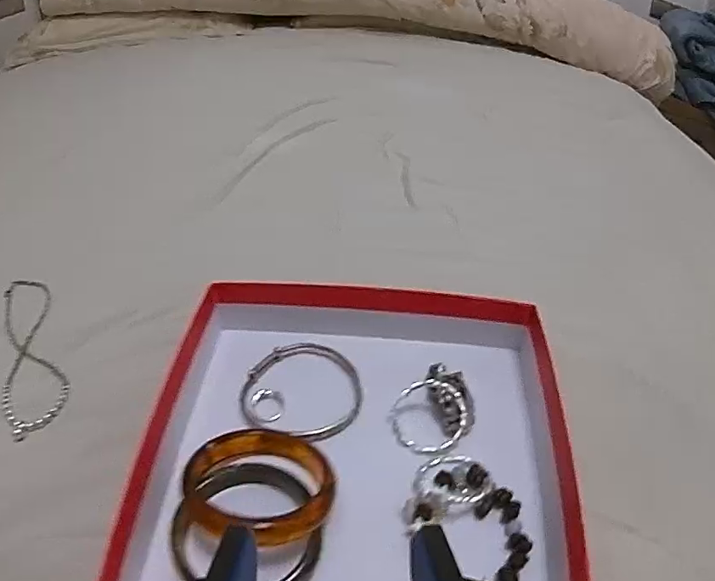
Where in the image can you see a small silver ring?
(267, 407)

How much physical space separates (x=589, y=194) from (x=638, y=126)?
1.328 feet

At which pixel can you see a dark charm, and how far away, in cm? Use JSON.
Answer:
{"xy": [440, 409], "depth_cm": 28.8}

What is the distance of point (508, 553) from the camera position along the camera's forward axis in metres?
0.220

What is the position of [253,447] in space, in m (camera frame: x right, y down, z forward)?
(-0.054, 0.081, 0.260)

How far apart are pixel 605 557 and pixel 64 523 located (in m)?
0.288

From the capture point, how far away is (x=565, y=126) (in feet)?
2.369

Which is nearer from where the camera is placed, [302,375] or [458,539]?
[458,539]

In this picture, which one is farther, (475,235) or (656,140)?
(656,140)

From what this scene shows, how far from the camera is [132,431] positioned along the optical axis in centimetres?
27.4

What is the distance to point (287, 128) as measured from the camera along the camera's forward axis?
624mm

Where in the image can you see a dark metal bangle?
[306, 569]

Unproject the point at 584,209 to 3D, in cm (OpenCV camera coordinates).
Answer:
(23.6, -9.4, 51.1)

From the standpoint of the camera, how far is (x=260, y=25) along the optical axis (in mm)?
1194

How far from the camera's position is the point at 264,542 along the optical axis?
0.669 feet

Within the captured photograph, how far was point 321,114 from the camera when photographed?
0.665 m

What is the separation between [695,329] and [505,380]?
208 millimetres

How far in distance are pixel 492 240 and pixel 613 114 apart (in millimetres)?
599

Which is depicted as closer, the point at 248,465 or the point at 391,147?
the point at 248,465

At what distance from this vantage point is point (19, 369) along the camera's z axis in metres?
0.307

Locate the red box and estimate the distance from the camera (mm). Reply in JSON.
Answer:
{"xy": [561, 443], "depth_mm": 235}
